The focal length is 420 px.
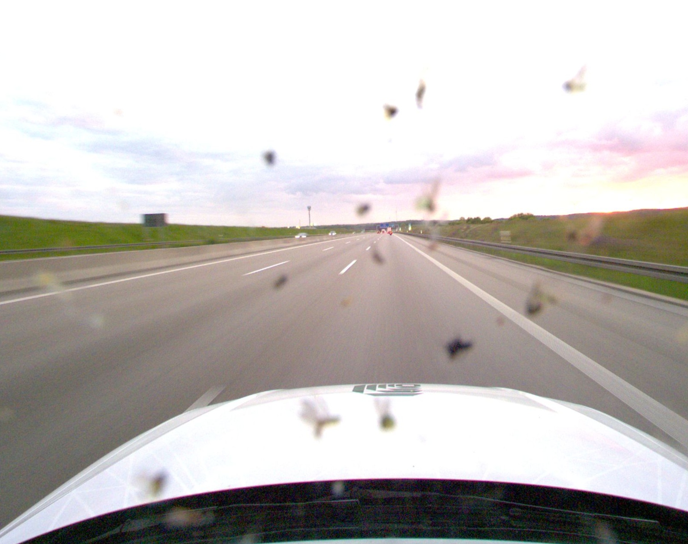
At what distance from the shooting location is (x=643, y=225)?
47.8 feet

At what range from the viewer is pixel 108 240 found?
50.9 metres

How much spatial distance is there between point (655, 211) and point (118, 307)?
17.2 m

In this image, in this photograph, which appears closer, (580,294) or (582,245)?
(580,294)

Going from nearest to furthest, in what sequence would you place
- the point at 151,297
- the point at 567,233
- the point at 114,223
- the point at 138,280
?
the point at 151,297
the point at 138,280
the point at 567,233
the point at 114,223

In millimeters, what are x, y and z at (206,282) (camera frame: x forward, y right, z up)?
(13213, -4104, -269)

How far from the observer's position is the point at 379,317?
7.33 metres

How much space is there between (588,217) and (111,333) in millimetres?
20157

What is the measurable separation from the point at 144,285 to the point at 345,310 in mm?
7580

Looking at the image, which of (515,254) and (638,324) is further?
(515,254)

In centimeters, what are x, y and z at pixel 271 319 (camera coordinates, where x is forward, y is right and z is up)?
(745, -122, -78)

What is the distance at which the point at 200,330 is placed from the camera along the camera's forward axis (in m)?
6.90

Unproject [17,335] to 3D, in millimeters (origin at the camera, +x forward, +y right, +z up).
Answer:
(7109, -5018, -924)

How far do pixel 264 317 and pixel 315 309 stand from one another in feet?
3.57

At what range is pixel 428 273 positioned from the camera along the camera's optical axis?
559 inches

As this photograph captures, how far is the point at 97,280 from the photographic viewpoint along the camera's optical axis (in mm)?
14720

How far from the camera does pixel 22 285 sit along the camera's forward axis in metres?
12.4

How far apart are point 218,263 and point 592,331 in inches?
710

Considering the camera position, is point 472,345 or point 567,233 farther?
point 567,233

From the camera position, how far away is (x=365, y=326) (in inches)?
260

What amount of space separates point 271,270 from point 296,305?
8.17 meters

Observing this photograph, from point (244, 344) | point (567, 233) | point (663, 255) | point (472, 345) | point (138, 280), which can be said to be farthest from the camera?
point (567, 233)

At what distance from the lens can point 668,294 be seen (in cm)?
828
